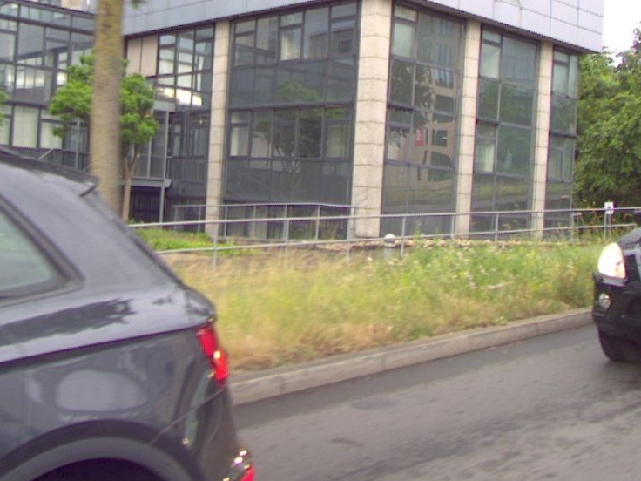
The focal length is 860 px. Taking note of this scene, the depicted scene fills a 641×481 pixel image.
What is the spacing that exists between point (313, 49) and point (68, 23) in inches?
440

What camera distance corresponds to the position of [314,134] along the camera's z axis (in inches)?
1426

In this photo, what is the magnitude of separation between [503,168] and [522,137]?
158 cm

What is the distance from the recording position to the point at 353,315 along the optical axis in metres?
7.67

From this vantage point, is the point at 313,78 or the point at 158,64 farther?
the point at 158,64

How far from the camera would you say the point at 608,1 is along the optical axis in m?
36.9

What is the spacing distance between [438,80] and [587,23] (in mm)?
9039

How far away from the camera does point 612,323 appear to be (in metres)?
7.27

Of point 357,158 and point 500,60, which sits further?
point 500,60

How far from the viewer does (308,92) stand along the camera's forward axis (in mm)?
29985

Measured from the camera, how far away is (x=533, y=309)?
9.17 metres

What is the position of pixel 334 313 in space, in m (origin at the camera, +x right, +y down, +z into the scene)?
(0.11, 0.62, 7.91)

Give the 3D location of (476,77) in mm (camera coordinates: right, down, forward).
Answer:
(5490, -5626, 31719)

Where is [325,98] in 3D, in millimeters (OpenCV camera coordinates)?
(119, -4654, 29413)

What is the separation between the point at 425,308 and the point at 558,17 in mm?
28887

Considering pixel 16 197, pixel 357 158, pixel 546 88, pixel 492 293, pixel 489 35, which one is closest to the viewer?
pixel 16 197

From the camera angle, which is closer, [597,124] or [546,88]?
[546,88]

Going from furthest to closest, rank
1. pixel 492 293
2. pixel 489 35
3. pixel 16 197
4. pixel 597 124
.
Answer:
pixel 597 124 > pixel 489 35 > pixel 492 293 > pixel 16 197

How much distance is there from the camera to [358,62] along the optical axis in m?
28.4

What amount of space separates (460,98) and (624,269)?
24.7 meters

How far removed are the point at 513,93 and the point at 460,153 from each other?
399 cm

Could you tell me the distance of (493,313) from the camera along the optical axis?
28.4ft

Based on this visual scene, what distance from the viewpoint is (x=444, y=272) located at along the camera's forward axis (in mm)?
8860
